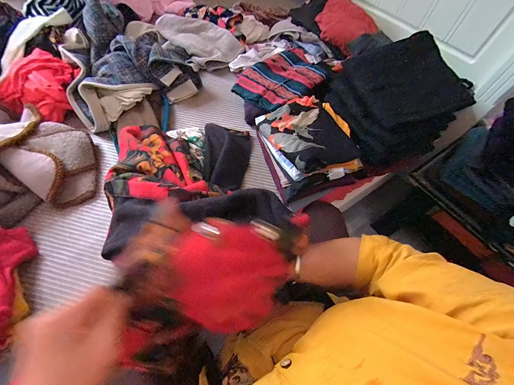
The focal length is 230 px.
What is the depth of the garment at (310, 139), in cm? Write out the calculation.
Edges: (286, 102), (357, 169)
True size ≈ 25.5 cm
Size in pixels = √((357 − 286)² + (169 − 102)²) = 98 px
Distance = focal length × true size ÷ size in pixels = 230 × 25.5 ÷ 98 = 59.8 cm
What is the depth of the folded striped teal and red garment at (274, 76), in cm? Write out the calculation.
Edges: (245, 100), (317, 64)
True size ≈ 26.6 cm
Size in pixels = √((317 − 245)² + (100 − 64)²) = 80 px
Distance = focal length × true size ÷ size in pixels = 230 × 26.6 ÷ 80 = 76.5 cm
